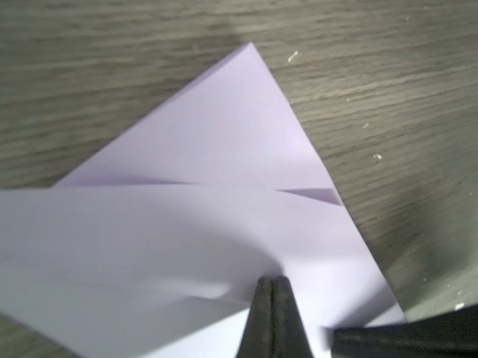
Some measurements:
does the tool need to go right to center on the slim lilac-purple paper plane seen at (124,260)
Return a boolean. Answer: false
